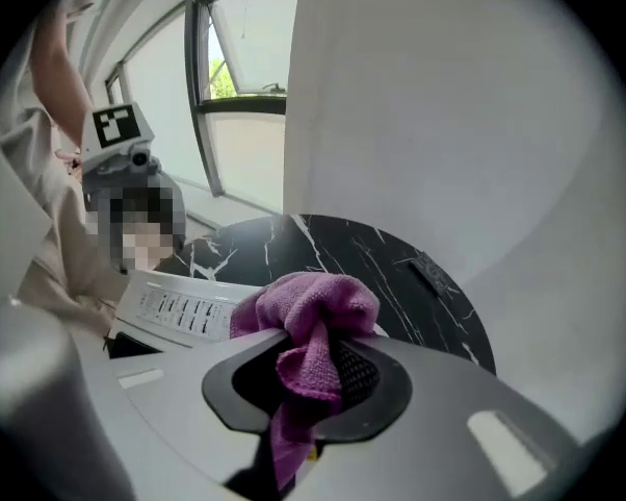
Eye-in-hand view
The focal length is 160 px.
Q: Pick the farther one: point (363, 145) or the portable stove at (177, 305).
A: Point (363, 145).
Q: Estimate depth: point (337, 107). In inches, please.
A: Looks like 14.7 inches.
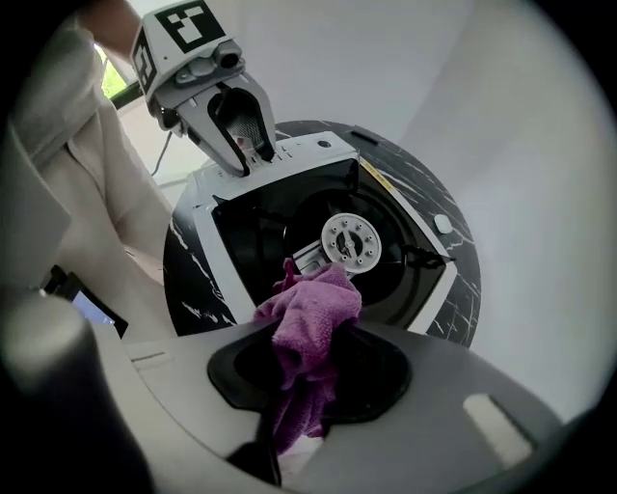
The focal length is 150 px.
Q: Pick the farther one: the stove at (252, 241) or point (402, 192).
A: Point (402, 192).
Q: Estimate depth: point (195, 285). In inches, please.
A: Looks like 6.9 inches.
